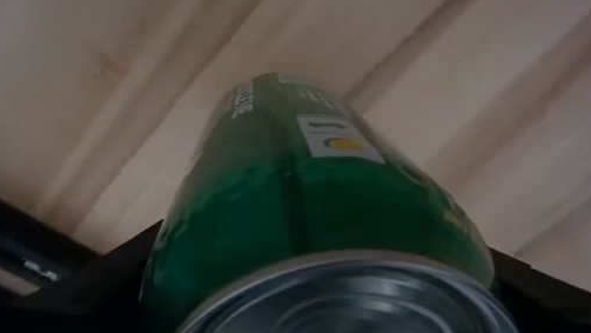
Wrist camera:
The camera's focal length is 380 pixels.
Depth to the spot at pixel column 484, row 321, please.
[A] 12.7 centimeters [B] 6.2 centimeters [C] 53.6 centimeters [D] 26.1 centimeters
[B]
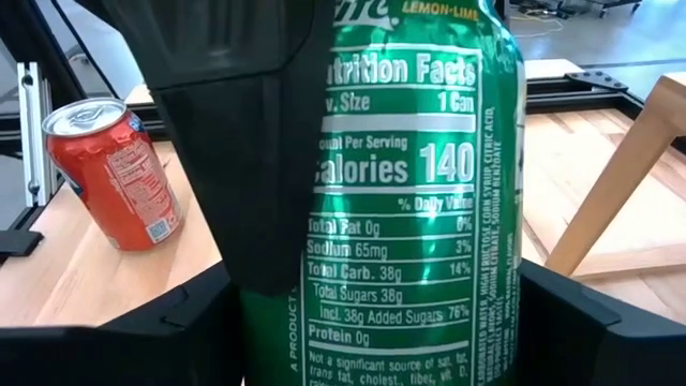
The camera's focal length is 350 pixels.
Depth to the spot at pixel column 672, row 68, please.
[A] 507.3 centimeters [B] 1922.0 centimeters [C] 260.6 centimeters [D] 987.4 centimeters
[C]
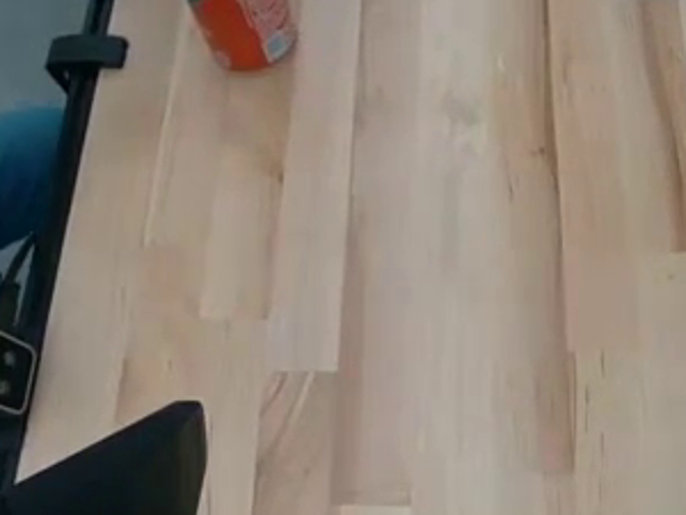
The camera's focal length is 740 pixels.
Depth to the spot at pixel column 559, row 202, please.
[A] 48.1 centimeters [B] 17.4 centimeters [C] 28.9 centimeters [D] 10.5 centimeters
[A]
